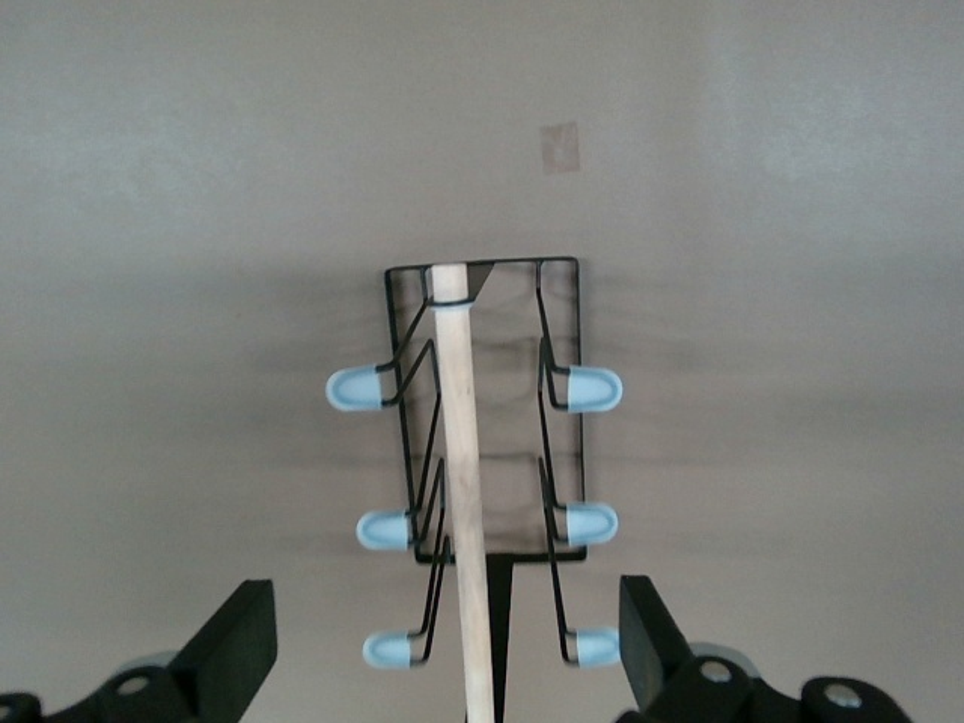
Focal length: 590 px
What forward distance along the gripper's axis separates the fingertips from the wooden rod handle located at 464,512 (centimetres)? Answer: 9.7 centimetres
